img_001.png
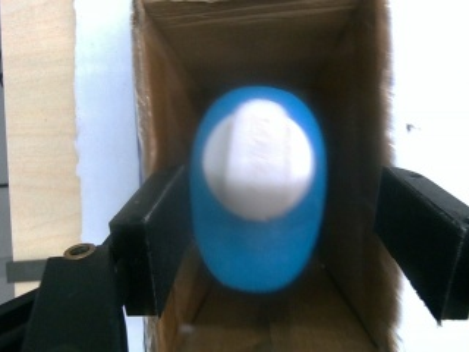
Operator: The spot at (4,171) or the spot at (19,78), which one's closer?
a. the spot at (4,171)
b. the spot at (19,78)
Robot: b
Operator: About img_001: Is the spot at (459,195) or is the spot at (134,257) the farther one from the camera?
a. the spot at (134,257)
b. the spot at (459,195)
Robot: b
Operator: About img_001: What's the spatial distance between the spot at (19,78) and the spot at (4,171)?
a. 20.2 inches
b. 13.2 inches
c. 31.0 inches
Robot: c
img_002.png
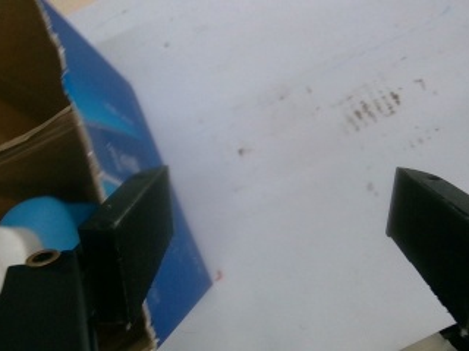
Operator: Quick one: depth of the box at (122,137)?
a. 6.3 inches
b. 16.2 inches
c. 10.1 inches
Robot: c
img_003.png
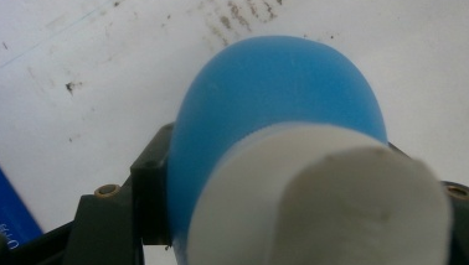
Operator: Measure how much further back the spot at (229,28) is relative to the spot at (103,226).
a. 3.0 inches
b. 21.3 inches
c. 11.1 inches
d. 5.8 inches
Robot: d
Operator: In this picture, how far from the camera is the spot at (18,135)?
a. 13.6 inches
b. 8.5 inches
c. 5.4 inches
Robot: b
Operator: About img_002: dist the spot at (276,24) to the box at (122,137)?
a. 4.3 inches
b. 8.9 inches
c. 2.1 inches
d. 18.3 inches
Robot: b
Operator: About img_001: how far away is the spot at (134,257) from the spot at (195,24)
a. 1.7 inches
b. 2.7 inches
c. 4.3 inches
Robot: c
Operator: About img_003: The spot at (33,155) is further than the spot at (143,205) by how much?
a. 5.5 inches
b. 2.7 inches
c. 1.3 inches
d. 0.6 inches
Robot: a
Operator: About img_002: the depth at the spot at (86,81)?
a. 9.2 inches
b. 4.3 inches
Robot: a
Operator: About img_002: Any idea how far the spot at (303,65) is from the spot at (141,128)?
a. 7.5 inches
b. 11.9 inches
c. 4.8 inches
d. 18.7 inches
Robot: a
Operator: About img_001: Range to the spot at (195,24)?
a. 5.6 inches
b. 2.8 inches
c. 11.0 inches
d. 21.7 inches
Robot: a
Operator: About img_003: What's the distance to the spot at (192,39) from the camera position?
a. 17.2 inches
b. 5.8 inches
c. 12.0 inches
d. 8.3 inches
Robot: d
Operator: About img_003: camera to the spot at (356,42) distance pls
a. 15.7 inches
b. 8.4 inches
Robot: b
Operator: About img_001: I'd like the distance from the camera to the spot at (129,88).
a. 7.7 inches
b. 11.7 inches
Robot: b
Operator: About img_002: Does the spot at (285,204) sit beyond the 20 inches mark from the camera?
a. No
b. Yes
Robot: a
